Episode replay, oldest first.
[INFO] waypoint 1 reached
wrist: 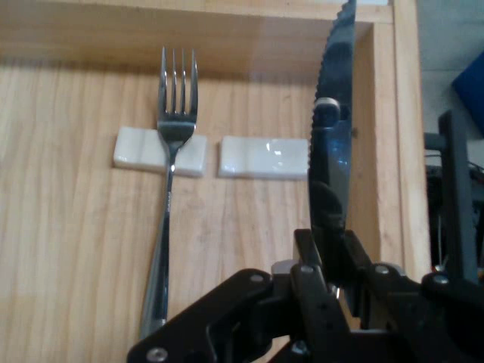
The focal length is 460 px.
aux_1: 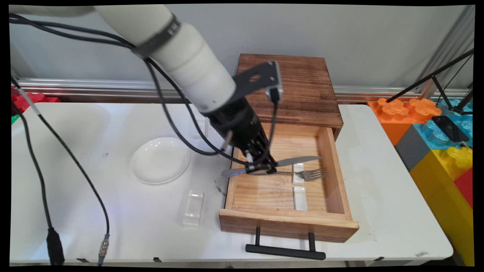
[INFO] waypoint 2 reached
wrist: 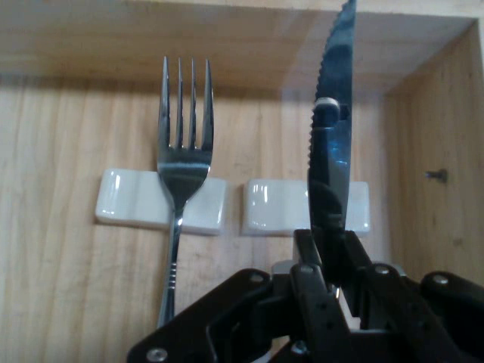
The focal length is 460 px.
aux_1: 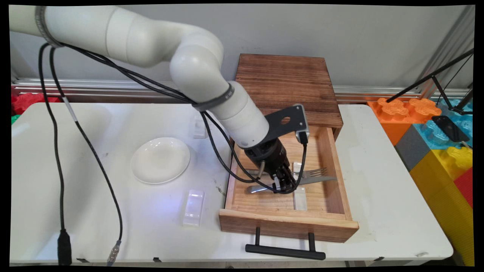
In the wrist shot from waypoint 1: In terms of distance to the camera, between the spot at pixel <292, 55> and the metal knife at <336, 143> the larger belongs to the spot at pixel <292, 55>.
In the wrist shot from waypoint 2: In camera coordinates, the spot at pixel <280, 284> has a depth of 14 cm.
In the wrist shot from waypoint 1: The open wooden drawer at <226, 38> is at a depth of 36 cm.
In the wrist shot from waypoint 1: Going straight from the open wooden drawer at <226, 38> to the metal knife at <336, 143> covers 22 cm.
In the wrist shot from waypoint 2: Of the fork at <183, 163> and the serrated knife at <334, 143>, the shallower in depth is the serrated knife.
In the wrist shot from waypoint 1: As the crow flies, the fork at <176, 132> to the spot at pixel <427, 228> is 21 cm.
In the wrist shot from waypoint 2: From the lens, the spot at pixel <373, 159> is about 30 cm away.
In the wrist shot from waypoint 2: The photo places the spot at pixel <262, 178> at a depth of 28 cm.
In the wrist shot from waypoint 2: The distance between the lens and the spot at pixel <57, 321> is 27 cm.
